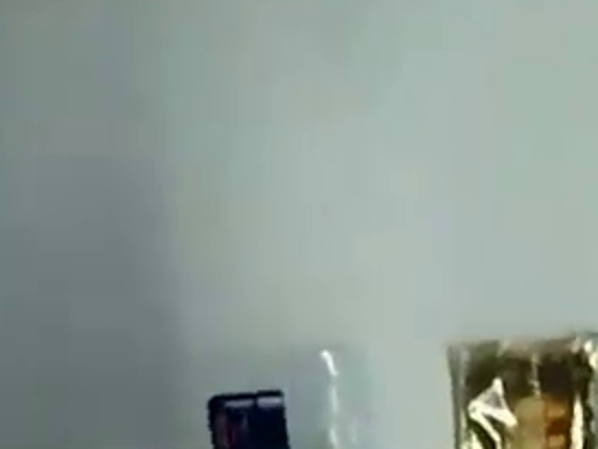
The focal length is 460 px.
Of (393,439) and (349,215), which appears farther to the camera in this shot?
(349,215)

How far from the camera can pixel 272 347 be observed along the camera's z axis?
0.130 meters

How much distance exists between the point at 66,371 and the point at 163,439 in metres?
0.035

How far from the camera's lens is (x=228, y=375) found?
4.95 inches

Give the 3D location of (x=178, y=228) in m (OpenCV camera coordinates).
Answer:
(-0.037, 0.001, 0.138)

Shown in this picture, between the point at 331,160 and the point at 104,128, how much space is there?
0.078 metres

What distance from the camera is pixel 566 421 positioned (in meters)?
0.131

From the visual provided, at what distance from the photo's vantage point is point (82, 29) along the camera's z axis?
16.0cm

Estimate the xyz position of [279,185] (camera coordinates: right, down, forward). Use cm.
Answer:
(-0.6, -1.2, 14.6)

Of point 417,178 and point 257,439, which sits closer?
point 257,439

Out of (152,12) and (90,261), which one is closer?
(90,261)

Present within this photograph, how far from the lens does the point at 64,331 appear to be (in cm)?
12.3

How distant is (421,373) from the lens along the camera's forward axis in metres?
0.132

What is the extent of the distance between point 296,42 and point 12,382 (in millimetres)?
154

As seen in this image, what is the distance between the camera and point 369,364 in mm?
131

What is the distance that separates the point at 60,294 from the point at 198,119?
73 millimetres

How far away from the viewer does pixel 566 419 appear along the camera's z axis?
0.432ft

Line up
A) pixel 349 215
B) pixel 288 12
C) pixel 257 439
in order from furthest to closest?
pixel 288 12 → pixel 349 215 → pixel 257 439

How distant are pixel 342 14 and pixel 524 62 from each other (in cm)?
8.3

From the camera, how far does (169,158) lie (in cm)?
14.5

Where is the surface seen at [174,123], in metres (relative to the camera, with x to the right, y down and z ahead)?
(-0.041, -0.034, 0.150)

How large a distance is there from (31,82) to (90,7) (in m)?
0.042

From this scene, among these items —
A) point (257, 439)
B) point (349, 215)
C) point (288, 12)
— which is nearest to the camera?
point (257, 439)
